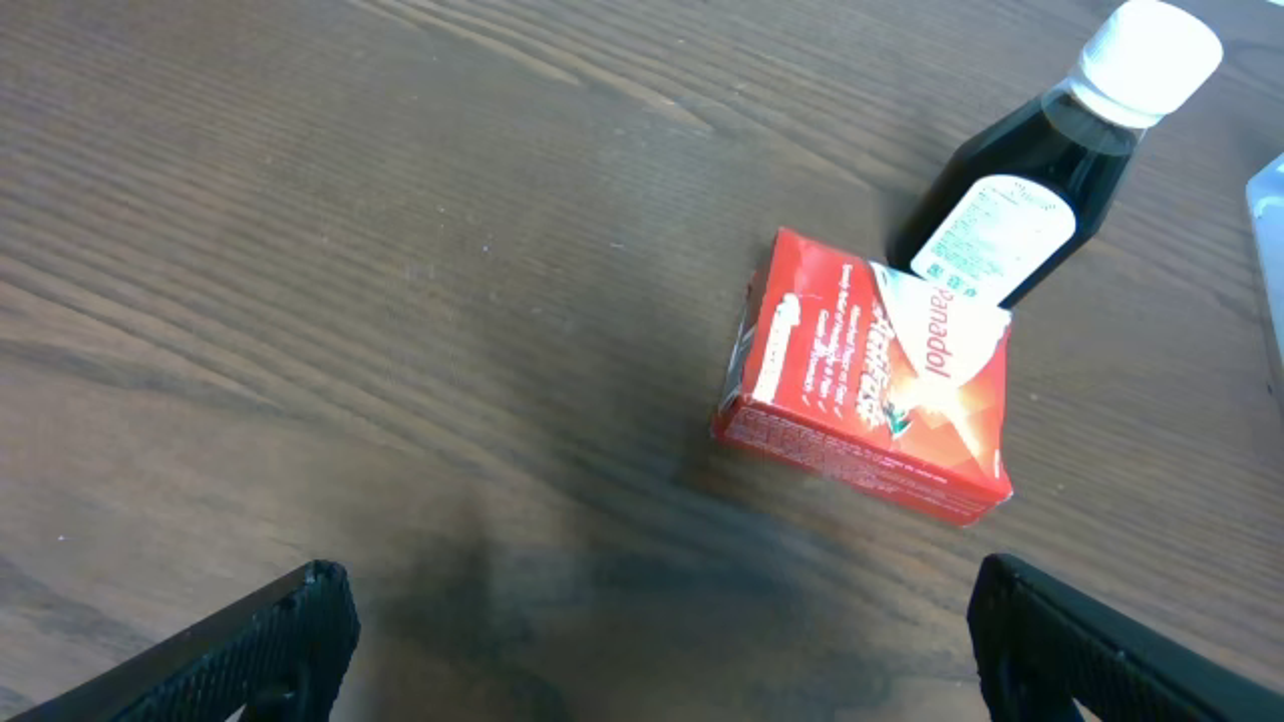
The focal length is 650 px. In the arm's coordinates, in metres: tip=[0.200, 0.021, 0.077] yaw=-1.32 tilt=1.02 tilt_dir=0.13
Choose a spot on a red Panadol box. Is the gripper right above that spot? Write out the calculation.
Red Panadol box: pixel (863, 398)
Where the gripper would land: (574, 666)
Gap right in the picture ≈ 0.078 m
Gap up in the picture ≈ 0.071 m
Picture right, in the arm's axes = (cos(yaw), sin(yaw)) = (cos(-1.32), sin(-1.32)) = (0.248, -0.969)
Picture up, in the arm's axes = (-sin(yaw), cos(yaw)) = (0.969, 0.248)
Move = gap right × picture right + gap up × picture up = 0.078 × (0.248, -0.969) + 0.071 × (0.969, 0.248) = (0.088, -0.058) m
Goal = tip + move = (0.200, 0.021) + (0.088, -0.058) = (0.288, -0.037) m
Distance to move = √(0.088² + (-0.058)²) = 0.105 m
Lined up (within 0.02 m)? 0.105 ≥ 0.02, so no
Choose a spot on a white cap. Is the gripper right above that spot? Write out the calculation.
White cap: pixel (1152, 53)
Where the gripper would land: (574, 666)
Gap right in the picture ≈ 0.134 m
Gap up in the picture ≈ 0.142 m
Picture right, in the arm's axes = (cos(yaw), sin(yaw)) = (cos(-1.32), sin(-1.32)) = (0.248, -0.969)
Picture up, in the arm's axes = (-sin(yaw), cos(yaw)) = (0.969, 0.248)
Move = gap right × picture right + gap up × picture up = 0.134 × (0.248, -0.969) + 0.142 × (0.969, 0.248) = (0.171, -0.095) m
Goal = tip + move = (0.200, 0.021) + (0.171, -0.095) = (0.371, -0.074) m
Distance to move = √(0.171² + (-0.095)²) = 0.196 m
Lined up (within 0.02 m)? 0.196 ≥ 0.02, so no
